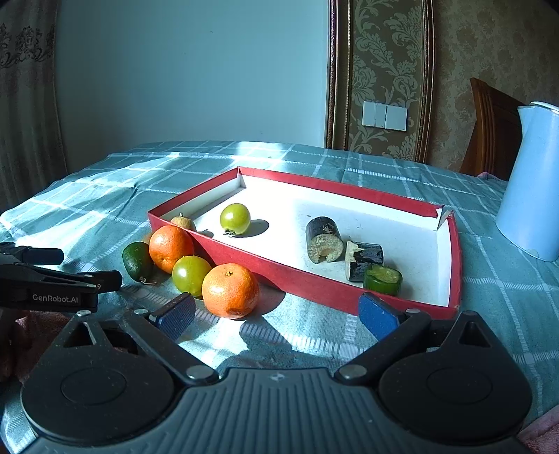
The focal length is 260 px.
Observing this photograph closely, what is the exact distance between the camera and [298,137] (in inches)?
36.14

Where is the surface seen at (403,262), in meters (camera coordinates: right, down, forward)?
(0.133, 0.031, 0.251)

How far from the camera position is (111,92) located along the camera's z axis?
819mm

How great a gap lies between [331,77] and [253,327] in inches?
32.76

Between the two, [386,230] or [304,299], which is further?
[386,230]

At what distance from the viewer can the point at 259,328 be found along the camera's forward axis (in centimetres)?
18.5

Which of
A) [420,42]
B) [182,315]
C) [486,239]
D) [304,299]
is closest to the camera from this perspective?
[182,315]

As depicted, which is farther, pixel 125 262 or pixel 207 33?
pixel 207 33

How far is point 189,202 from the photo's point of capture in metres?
0.327

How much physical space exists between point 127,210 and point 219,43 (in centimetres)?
76.6

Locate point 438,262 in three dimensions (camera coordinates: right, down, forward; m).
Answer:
(0.177, 0.032, 0.246)

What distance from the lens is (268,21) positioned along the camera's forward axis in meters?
0.698

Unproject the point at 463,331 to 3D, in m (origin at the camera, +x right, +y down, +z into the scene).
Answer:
(0.061, 0.033, 0.066)

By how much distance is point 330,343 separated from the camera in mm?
173

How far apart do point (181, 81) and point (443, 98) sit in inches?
40.82

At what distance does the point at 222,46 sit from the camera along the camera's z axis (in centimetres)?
75.6

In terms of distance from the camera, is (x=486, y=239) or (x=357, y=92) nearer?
(x=486, y=239)

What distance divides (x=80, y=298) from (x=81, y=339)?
9.3 cm

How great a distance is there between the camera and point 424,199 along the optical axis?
400mm

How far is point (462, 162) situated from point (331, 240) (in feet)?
3.506

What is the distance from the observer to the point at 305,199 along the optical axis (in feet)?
1.214

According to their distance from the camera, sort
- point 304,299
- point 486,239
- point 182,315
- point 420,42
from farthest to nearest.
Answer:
point 420,42 → point 486,239 → point 304,299 → point 182,315

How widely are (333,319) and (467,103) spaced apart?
1.149 metres
